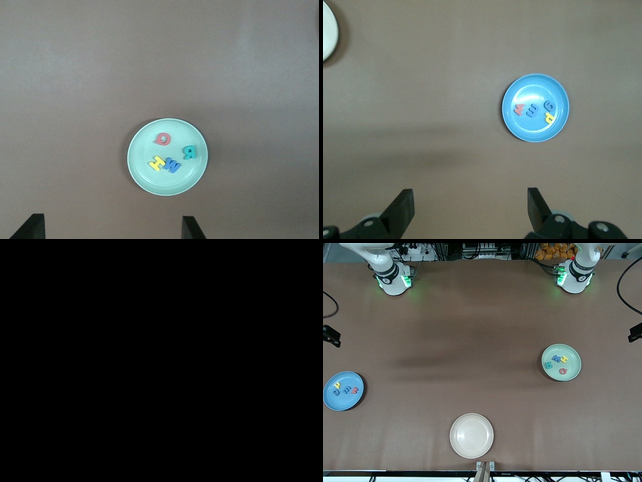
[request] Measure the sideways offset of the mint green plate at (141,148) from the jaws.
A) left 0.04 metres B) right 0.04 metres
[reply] B
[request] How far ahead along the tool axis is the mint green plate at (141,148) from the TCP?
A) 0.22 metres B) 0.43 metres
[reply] B
